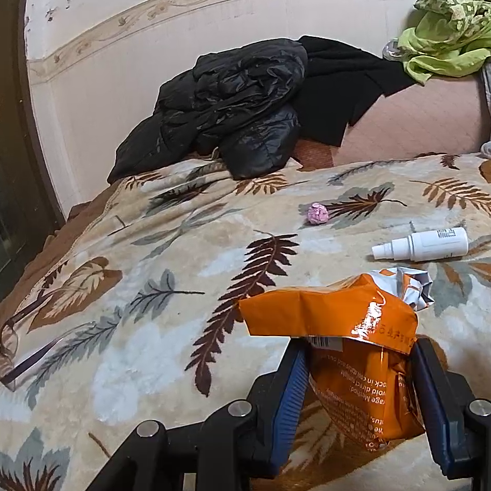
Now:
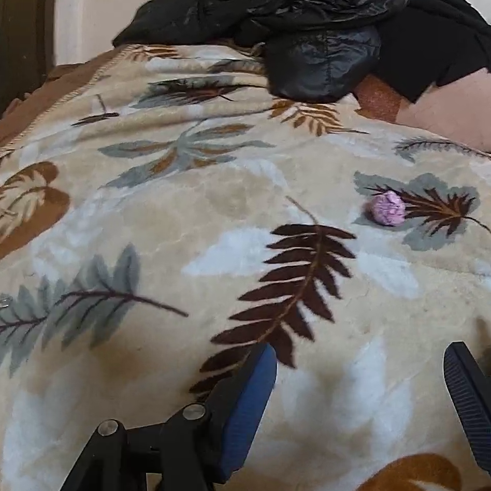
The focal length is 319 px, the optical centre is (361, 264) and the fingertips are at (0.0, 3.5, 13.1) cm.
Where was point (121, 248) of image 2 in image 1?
[162, 271]
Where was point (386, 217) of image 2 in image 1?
[316, 218]
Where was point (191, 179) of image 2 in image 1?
[193, 232]
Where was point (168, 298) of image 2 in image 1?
[192, 288]
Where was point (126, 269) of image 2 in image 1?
[166, 280]
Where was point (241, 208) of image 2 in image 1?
[226, 240]
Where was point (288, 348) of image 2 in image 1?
[260, 291]
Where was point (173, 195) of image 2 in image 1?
[185, 241]
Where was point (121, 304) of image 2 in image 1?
[167, 296]
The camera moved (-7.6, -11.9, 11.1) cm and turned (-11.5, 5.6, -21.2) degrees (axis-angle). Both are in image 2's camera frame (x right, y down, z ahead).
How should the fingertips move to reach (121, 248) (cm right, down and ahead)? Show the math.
In image 1: (162, 271)
Lens distortion: too large to triangulate
Depth by eye ≈ 14.9 cm
Right of the camera ≈ -14.1 cm
Down from the camera ≈ -0.9 cm
Offset = (right, down, depth) - fingertips = (-14.1, -0.9, 14.9) - (0.0, 3.5, 13.1) = (-14.1, -4.4, 1.8) cm
Is that point where the fingertips would close? no
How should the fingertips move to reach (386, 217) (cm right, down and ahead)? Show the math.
In image 1: (316, 218)
Lens distortion: small
Corrected for the turn = (316, 218) rotated by (11.5, -5.6, 21.2) degrees = (314, 129)
Shift in y = 129 - 217 = -88 px
Pixels from centre = 129 - 264 = -135 px
Depth = (focal length · move down - pixels from centre · move ahead) / shift = (319 · (-11.9) - (-135) · 11.1) / (-88) = (-3796.1 - (-1498.5)) / (-88) = -2297.6 / (-88) = 26.1 cm
Right of the camera = (x - centre x) · depth / focal length = (386 - 361) · 26.1 / 319 = 2.0 cm
Down from the camera = (y - centre y) · depth / focal length = (217 - 264) · 26.1 / 319 = -3.8 cm
Offset = (right, down, depth) - fingertips = (2.0, -3.8, 26.1) - (0.0, 3.5, 13.1) = (2.0, -7.3, 13.0) cm
Is that point where the fingertips would close? no
